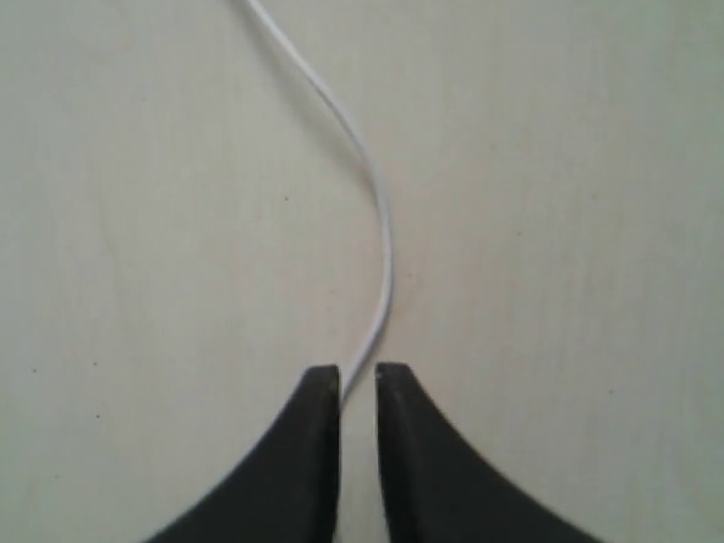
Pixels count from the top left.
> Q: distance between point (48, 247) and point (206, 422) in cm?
6.5 centimetres
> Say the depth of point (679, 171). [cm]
12.5 centimetres
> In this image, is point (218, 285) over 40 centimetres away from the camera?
no
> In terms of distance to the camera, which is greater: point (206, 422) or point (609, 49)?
point (206, 422)
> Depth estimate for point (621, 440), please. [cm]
14.4 centimetres
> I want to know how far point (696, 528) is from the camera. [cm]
14.7 centimetres
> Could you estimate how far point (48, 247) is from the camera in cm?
16.5 centimetres
